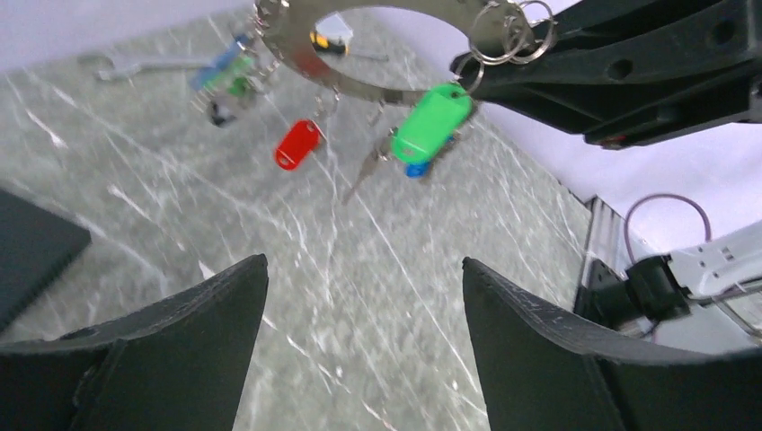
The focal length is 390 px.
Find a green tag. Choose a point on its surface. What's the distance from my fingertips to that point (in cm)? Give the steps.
Where the fingertips would meet: pixel (364, 263), depth ≈ 14.9 cm
Green tag: pixel (440, 112), depth ≈ 17.7 cm
Forward = object depth - fingertip depth = 17.7 - 14.9 = 2.8 cm
Right of the fingertips ≈ 3.4 cm
Down from the fingertips ≈ -6.6 cm
Distance = sqrt(forward^2 + right^2 + down^2) = sqrt(2.8^2 + 3.4^2 + (-6.6)^2) = 7.9 cm
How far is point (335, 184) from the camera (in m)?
0.51
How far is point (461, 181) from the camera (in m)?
0.64
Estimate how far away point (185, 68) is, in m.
0.49
